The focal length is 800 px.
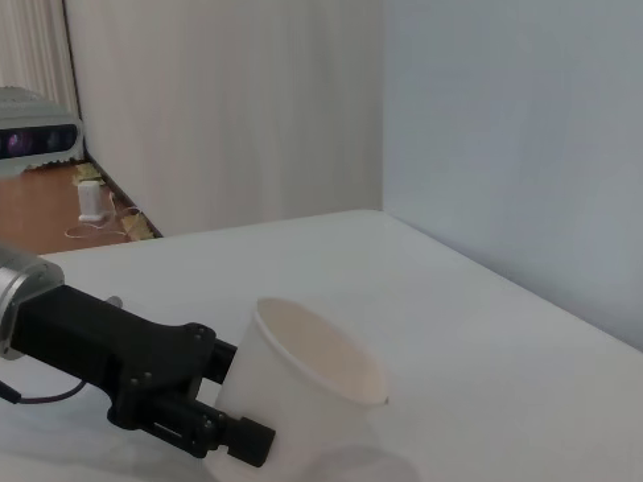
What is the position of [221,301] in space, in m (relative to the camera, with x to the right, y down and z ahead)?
(-0.081, 0.049, 0.642)

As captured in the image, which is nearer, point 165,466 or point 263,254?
point 165,466

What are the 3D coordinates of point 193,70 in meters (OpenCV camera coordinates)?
(-0.256, -0.341, 1.611)

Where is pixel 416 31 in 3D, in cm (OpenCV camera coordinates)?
(8.8, -19.3, 73.9)

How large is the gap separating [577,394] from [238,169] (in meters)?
1.04

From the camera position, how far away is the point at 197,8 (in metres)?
1.52

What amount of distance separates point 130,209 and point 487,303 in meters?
2.08

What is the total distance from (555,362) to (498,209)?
0.568 feet

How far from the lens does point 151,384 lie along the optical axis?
1.181 feet

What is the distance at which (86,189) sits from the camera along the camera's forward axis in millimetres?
2613

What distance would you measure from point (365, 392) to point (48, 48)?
2871 mm

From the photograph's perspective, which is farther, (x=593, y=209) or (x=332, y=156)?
(x=332, y=156)

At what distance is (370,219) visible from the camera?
833mm

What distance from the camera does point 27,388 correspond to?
1.702ft

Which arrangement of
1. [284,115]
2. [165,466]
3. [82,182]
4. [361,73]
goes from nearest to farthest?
1. [165,466]
2. [361,73]
3. [284,115]
4. [82,182]

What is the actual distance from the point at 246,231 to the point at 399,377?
0.33m

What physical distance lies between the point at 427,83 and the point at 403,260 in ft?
0.54

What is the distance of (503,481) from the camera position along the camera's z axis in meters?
0.42

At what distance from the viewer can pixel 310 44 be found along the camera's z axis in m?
1.10

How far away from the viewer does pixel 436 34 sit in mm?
710

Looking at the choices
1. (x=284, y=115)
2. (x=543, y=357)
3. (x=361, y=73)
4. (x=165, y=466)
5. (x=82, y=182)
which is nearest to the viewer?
(x=165, y=466)

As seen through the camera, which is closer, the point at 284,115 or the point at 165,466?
the point at 165,466

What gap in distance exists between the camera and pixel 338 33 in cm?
102.7
